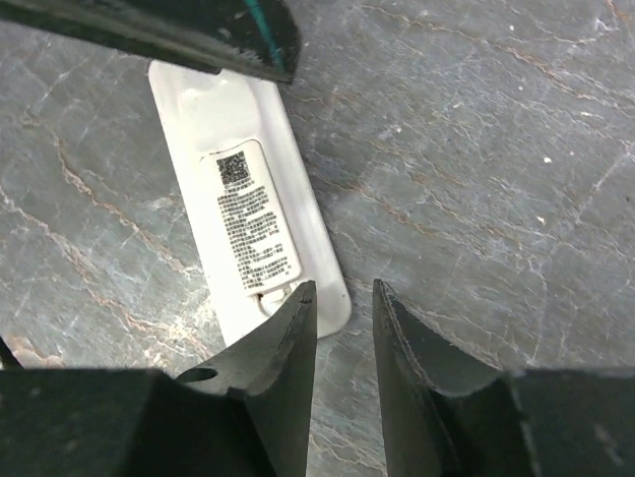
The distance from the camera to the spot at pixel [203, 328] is 7.1 in.
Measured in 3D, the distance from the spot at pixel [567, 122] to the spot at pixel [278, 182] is 4.9 in.
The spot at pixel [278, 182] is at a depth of 6.8 in.
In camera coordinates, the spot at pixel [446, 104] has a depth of 7.4 in.
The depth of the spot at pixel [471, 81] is 7.4 in.
